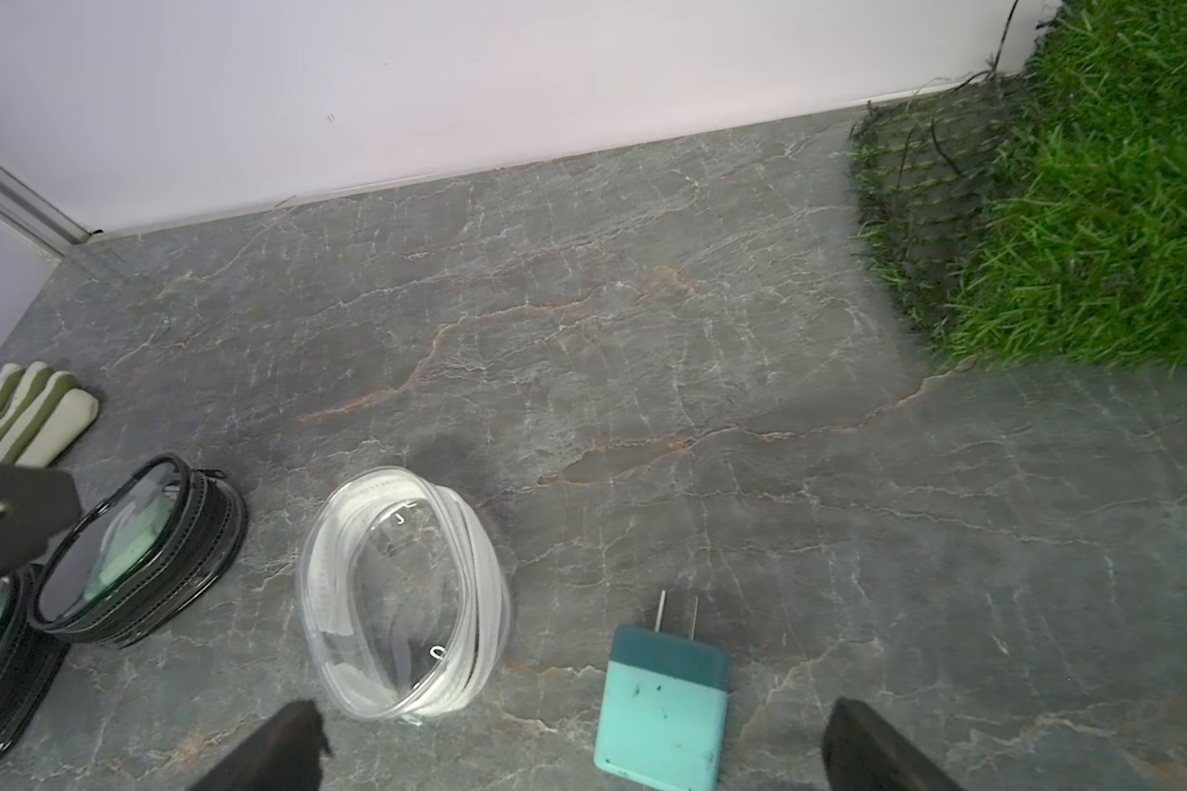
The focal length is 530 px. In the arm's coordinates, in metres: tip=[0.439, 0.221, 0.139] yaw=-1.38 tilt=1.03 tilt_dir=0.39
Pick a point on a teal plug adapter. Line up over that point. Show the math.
Teal plug adapter: at (662, 712)
Going straight down, the gripper lands at: (665, 754)
Gap right in the image ≈ 0.000 m
Gap up in the image ≈ 0.011 m
Image right, in the arm's axes = (cos(yaw), sin(yaw)) = (cos(-1.38), sin(-1.38)) = (0.190, -0.982)
Image up, in the arm's axes = (-sin(yaw), cos(yaw)) = (0.982, 0.190)
Move = gap right * image right + gap up * image up = 0.000 * (0.190, -0.982) + 0.011 * (0.982, 0.190) = (0.011, 0.002) m
Target = tip + move = (0.439, 0.221) + (0.011, 0.002) = (0.450, 0.223) m
Length of the move = sqrt(0.011^2 + 0.002^2) = 0.011 m
Lined up to begin with (within 0.02 m)? 0.011 < 0.02, so yes
